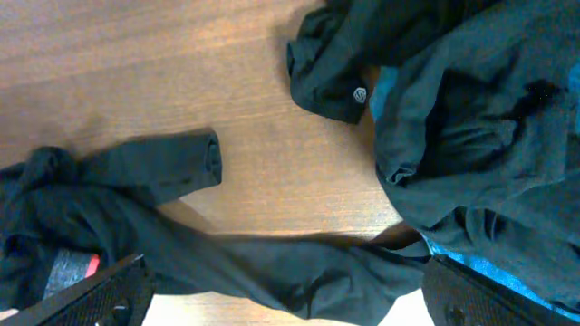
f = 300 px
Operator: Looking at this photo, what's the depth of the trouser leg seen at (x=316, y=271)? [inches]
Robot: Looks like 14.3 inches.
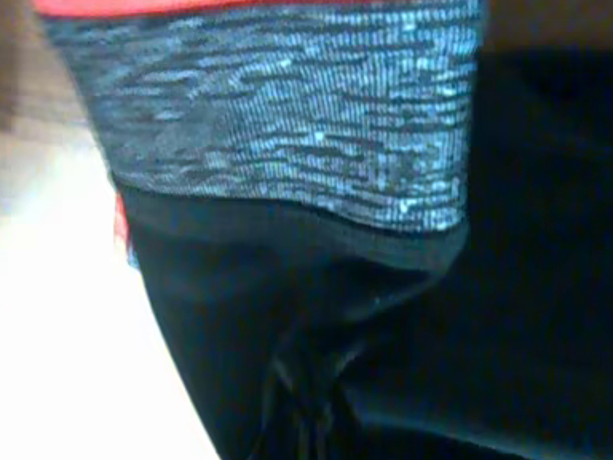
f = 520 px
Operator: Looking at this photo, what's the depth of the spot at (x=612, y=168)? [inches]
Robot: Looks like 8.1 inches.
